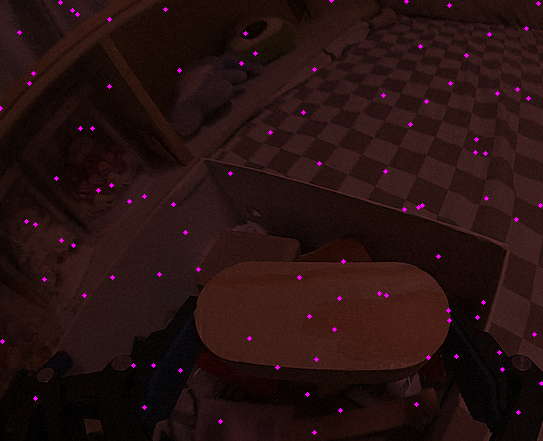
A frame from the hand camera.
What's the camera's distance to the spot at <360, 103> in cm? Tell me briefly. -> 43.6 cm from the camera.
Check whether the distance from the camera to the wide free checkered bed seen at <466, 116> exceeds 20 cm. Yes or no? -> Yes.
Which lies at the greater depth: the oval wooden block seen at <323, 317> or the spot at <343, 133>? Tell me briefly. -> The spot at <343, 133>.
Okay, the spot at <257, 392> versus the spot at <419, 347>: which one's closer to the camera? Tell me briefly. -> Going with the spot at <419, 347>.
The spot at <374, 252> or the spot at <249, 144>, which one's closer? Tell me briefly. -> The spot at <374, 252> is nearer.
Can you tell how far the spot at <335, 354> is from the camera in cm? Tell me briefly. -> 8.2 cm, roughly.
